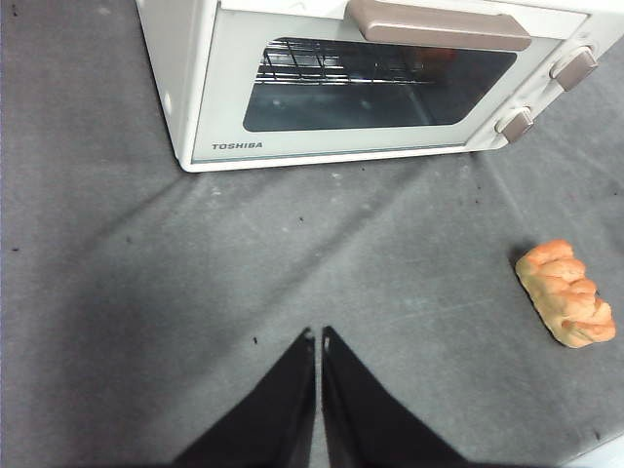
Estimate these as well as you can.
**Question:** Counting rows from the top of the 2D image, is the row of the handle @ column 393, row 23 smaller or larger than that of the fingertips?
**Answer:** smaller

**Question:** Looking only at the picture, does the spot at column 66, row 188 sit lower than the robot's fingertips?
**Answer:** no

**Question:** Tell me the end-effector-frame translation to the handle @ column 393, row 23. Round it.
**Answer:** right 4cm / up 10cm / forward 16cm

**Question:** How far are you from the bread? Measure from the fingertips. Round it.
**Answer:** 37cm

